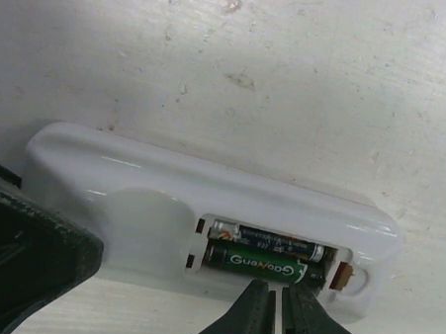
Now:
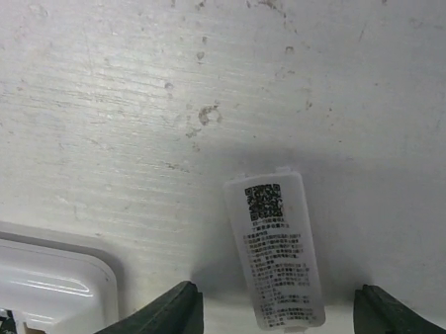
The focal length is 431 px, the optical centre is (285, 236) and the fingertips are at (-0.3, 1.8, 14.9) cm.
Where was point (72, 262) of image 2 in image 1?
[376, 211]
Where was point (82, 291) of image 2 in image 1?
[394, 233]
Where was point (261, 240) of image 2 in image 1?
out of view
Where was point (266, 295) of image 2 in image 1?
out of view
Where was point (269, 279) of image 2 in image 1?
out of view
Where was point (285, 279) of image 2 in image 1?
out of view
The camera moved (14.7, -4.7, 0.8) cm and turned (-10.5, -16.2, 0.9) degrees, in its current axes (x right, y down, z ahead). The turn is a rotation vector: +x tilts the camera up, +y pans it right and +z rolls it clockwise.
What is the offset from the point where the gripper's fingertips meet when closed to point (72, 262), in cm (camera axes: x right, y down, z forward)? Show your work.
Same point in image 1: (376, 211)
Lens distortion: small
Corrected for the turn = (376, 211) rotated by (10.5, 16.2, -0.9) degrees = (520, 119)
Disparity in x = 520 − 72 = 448 px
Pixels from centre = 520 − 285 = 235 px
Depth = (focal length × move right − pixels from centre × move ahead) / disparity = (431 × 14.7 − 235 × 0.8) / 448 = (6335.7 − 188) / 448 = 6147.7 / 448 = 13.7 cm
Right of the camera = (x − centre x) × depth / focal length = (72 − 285) × 13.7 / 431 = -6.8 cm
Down from the camera = (y − centre y) × depth / focal length = (262 − 236) × 13.7 / 431 = 0.8 cm
From the fingertips = (right, down, depth) − fingertips = (-6.8, 0.8, 13.7) − (-0.3, 1.8, 14.9) = (-6.5, -1.0, -1.2) cm
Between the fingers? no
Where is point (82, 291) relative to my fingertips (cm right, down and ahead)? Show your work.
Same point in image 1: (394, 233)
Lens distortion: small
Corrected for the turn = (394, 233) rotated by (10.5, 16.2, -0.9) degrees = (541, 144)
Disparity in x = 541 − 82 = 459 px
Pixels from centre = 541 − 285 = 256 px
Depth = (focal length × move right − pixels from centre × move ahead) / disparity = (431 × 14.7 − 256 × 0.8) / 459 = (6335.7 − 204.8) / 459 = 6130.9 / 459 = 13.4 cm
Right of the camera = (x − centre x) × depth / focal length = (82 − 285) × 13.4 / 431 = -6.3 cm
Down from the camera = (y − centre y) × depth / focal length = (291 − 236) × 13.4 / 431 = 1.7 cm
From the fingertips = (right, down, depth) − fingertips = (-6.3, 1.7, 13.4) − (-0.3, 1.8, 14.9) = (-6.0, -0.1, -1.5) cm
Between the fingers? no
